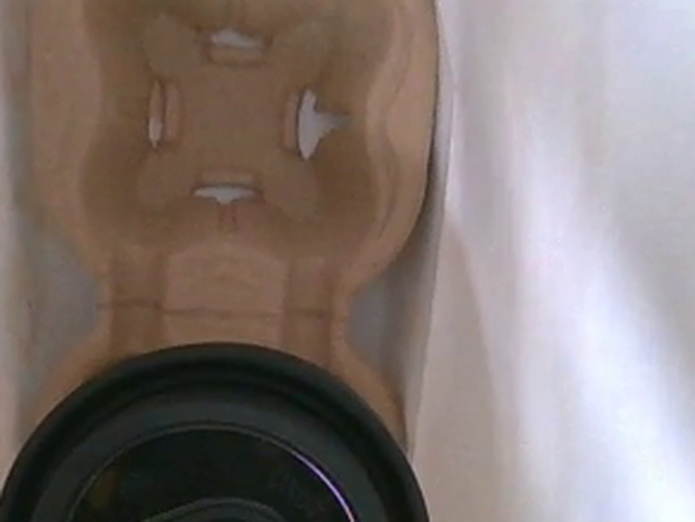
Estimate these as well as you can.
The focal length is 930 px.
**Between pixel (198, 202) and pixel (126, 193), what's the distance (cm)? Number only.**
2.3

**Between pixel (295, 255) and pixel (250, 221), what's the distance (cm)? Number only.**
2.0

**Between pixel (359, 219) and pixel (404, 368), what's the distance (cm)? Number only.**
5.4

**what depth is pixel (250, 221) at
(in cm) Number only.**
28.6

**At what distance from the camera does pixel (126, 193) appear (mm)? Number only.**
283

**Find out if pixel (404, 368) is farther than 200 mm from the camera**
Yes

